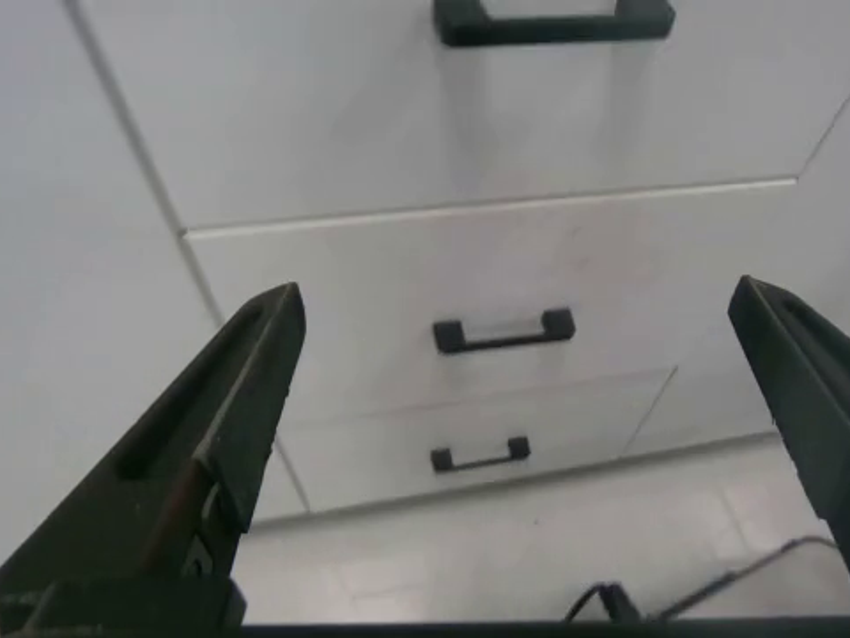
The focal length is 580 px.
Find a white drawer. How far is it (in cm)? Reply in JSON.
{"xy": [312, 112], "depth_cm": 27.7}
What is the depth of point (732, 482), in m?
0.85
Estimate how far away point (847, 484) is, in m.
0.09
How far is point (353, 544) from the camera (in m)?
0.74
